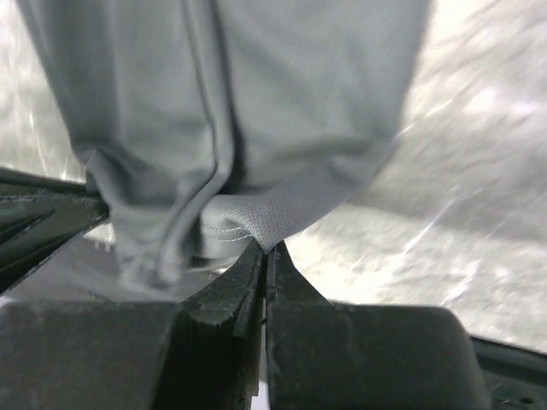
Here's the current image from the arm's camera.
**Question:** Has pixel column 491, row 196 got more than 30 cm of space between it and the camera?
**Answer:** No

**Question:** Give me the range from the camera to pixel column 38, row 178. Measure in cm. A rough figure will do.
**Answer:** 18 cm

**Question:** What distance separates pixel column 210, row 219 from the camera? Measure in cm. A rough figure will do.
**Answer:** 17 cm

**Question:** What's the range from the camera to pixel column 445, row 210? Measure in cm. A rough figure will do.
**Answer:** 16 cm

